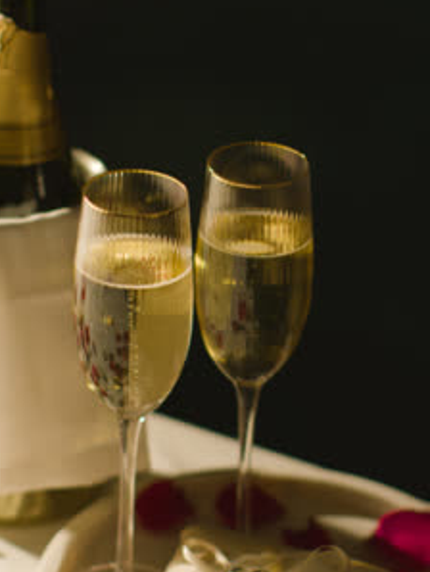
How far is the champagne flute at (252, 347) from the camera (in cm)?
126.3
